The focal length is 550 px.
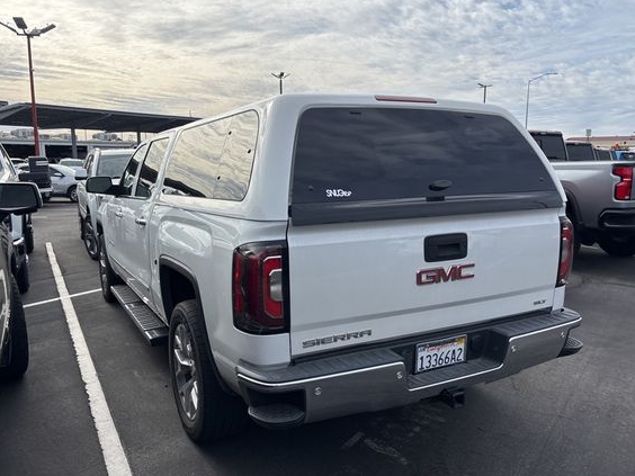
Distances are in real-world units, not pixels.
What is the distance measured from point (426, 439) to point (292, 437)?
0.83 meters

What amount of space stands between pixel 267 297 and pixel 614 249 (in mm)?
8311

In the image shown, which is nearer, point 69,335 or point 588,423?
point 588,423

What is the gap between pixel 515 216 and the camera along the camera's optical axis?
3177mm

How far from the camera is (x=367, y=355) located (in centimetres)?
272

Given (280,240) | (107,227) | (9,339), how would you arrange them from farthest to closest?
(107,227), (9,339), (280,240)

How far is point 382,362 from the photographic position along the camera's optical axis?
2630mm

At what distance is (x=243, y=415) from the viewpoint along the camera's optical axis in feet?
10.5

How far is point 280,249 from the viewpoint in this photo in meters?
2.50

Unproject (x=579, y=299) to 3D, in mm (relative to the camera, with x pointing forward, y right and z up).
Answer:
(6490, 3113, -736)

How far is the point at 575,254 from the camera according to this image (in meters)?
9.10

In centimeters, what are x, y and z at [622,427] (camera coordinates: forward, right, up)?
(349, 196, -122)

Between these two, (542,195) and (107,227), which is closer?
(542,195)

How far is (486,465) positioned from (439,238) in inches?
52.7

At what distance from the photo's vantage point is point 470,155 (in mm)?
3195

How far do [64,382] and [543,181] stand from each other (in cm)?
378

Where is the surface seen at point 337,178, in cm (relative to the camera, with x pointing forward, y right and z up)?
(274, 10, 30)

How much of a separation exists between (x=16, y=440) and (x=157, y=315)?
1349 millimetres

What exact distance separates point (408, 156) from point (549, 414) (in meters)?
2.07

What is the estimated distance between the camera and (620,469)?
118 inches

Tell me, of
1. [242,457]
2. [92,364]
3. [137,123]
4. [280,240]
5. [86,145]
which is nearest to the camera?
[280,240]

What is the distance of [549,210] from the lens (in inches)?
131

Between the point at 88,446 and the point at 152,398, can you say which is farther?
the point at 152,398
